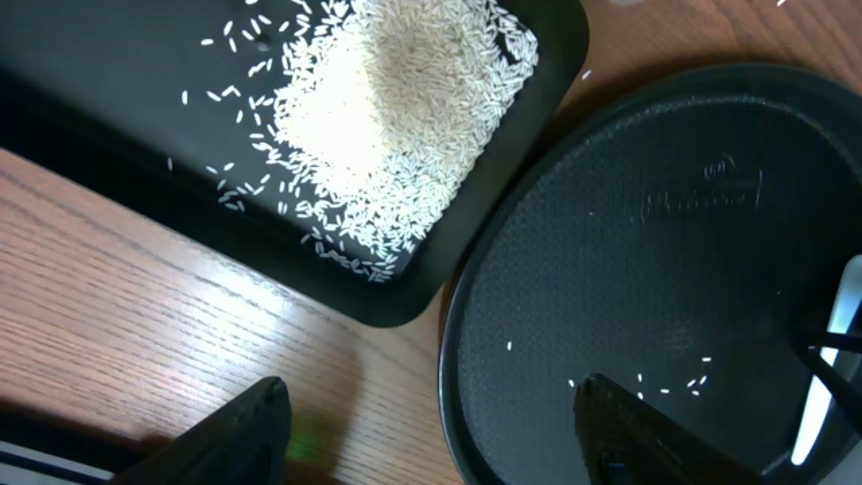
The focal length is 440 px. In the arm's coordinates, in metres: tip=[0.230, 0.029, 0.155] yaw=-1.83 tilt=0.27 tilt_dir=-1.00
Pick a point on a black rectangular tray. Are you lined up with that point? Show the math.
Black rectangular tray: pixel (103, 58)
Going straight down, the gripper lands at: (379, 230)
Gap right in the image ≈ -0.129 m
Gap up in the image ≈ 0.089 m
Image right, in the arm's axes = (cos(yaw), sin(yaw)) = (cos(-1.83), sin(-1.83)) = (-0.256, -0.967)
Image up, in the arm's axes = (-sin(yaw), cos(yaw)) = (0.967, -0.256)
Move = gap right · image right + gap up · image up = -0.129 · (-0.256, -0.967) + 0.089 · (0.967, -0.256) = (0.119, 0.102) m
New position = tip + move = (0.230, 0.029) + (0.119, 0.102) = (0.349, 0.131) m
Length of the move = √(0.119² + 0.102²) = 0.157 m
Lined up (within 0.02 m)? 0.157 ≥ 0.02, so no
